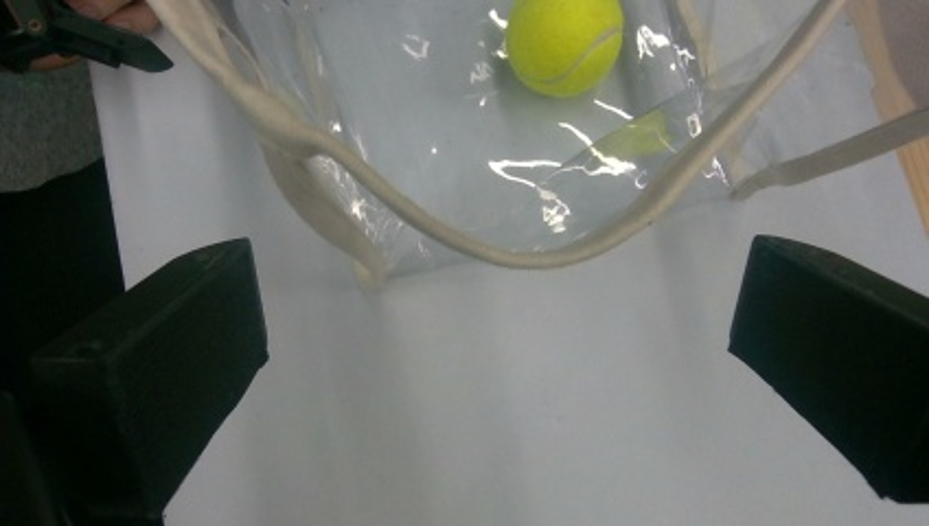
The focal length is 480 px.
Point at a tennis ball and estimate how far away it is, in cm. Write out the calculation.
Position in the image: (562, 31)
Edge pixels: (507, 49), (618, 49)
Size in the image = 618 - 507 = 111 px
Real size ≈ 6.2 cm
Depth = focal length × real size / size in the image = 480 × 6.2 / 111 = 26.8 cm
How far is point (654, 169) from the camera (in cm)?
30.2
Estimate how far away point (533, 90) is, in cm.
31.2
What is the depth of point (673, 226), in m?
0.30
